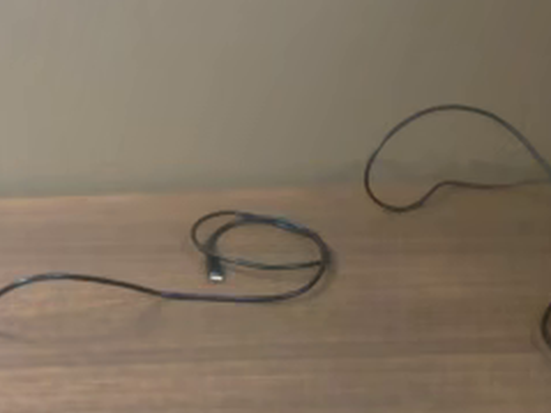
Can you tell me whether the spot at pixel (526, 141) or the spot at pixel (10, 289) is closer to the camera? Answer in a sentence.
Answer: The spot at pixel (526, 141) and the spot at pixel (10, 289) differ in depth, and the closer of them is the spot at pixel (10, 289).
Can you tell me whether the spot at pixel (38, 284) or the spot at pixel (462, 153) is closer to the camera? Answer in a sentence.
Answer: The spot at pixel (38, 284) and the spot at pixel (462, 153) differ in depth, and the closer of them is the spot at pixel (38, 284).
Camera distance of the spot at pixel (229, 77)? No need to be exact. Answer in a sentence.
Answer: The camera is separated from the spot at pixel (229, 77) by 61 centimetres.
What's the distance to the spot at pixel (97, 141) from the camera position? No need to be exact. Answer in a sentence.
Answer: Seen from the camera, the spot at pixel (97, 141) lies at a depth of 62 centimetres.
Find the distance between the spot at pixel (229, 77) and the spot at pixel (234, 218). No need to be exact. Answer in a sentence.
Answer: As the crow flies, the spot at pixel (229, 77) to the spot at pixel (234, 218) is 12 centimetres.
How far away does the spot at pixel (234, 218) sit from the point where this was shot? No need to be exact. Answer in a sentence.
Answer: The z-distance from the camera to the spot at pixel (234, 218) is 59 centimetres.
